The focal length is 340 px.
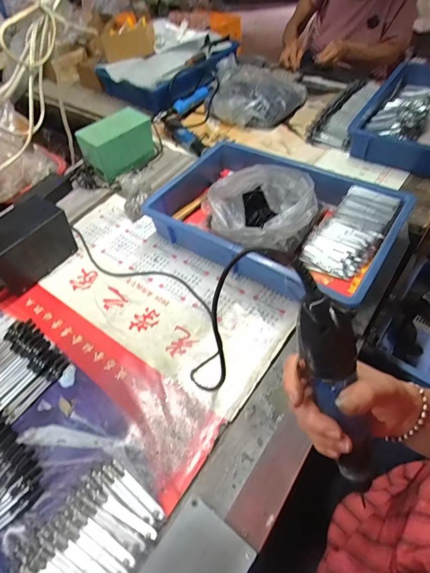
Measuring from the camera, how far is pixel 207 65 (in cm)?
96.6

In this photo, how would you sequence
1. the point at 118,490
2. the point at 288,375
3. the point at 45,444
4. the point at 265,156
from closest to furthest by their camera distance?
the point at 288,375 → the point at 118,490 → the point at 45,444 → the point at 265,156

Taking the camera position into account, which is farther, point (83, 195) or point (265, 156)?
point (83, 195)

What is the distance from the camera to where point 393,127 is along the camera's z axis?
809mm

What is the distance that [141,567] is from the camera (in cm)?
37.8

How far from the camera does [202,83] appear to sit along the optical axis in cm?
101.1

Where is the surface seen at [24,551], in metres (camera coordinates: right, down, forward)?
(-0.223, 0.310, 0.399)

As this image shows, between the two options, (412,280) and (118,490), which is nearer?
(118,490)

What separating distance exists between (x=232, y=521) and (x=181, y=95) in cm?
103.7

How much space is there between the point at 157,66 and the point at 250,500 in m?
1.085

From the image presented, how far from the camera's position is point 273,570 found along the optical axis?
488mm

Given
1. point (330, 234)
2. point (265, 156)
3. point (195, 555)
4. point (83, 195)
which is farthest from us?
point (83, 195)

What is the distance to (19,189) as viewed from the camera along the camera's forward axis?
789mm

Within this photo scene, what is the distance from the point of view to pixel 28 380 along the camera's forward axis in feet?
1.744

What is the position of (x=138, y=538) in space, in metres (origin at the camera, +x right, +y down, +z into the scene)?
(-0.089, 0.292, 0.395)

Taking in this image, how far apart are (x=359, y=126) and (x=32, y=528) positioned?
0.992 metres

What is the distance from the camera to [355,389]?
0.264m

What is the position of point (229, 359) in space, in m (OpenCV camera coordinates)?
(0.023, 0.113, 0.525)

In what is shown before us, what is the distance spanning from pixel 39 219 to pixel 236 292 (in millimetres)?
382

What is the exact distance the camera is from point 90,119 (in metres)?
1.080

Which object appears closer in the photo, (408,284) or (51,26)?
(51,26)

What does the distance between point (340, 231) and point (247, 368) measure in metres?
0.312

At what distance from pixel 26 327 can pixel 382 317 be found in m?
0.678
